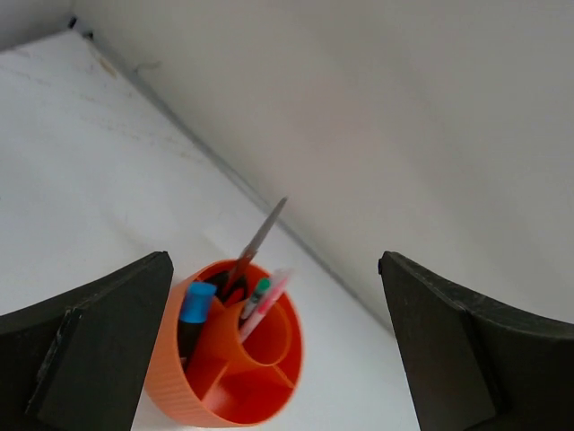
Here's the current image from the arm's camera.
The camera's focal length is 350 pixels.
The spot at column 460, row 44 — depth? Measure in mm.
Around 362 mm.
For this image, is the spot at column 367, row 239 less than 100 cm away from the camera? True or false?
true
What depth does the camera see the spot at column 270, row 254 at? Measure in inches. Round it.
The spot at column 270, row 254 sits about 21 in away.
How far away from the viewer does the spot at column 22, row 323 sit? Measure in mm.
Its depth is about 75 mm.
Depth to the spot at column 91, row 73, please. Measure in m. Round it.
About 0.44 m.
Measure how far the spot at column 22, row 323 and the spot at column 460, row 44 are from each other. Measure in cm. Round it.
~42 cm
